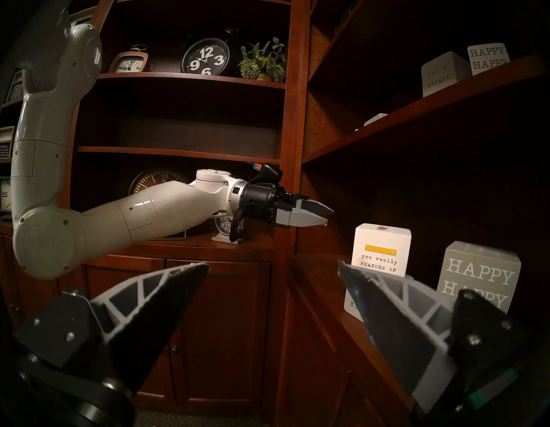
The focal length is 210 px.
Input: Quick one: depth of the surface at x=197, y=366?
Output: 0.697 metres
Input: I'd like the distance from the camera to the surface at x=84, y=98.
Output: 0.582 metres
Input: How far away from the viewer does the surface at x=316, y=266 sit?
Output: 0.565 metres
Input: The surface at x=295, y=246 vs the surface at x=345, y=302: is the first one farther from the camera? Answer yes or no.
Output: yes
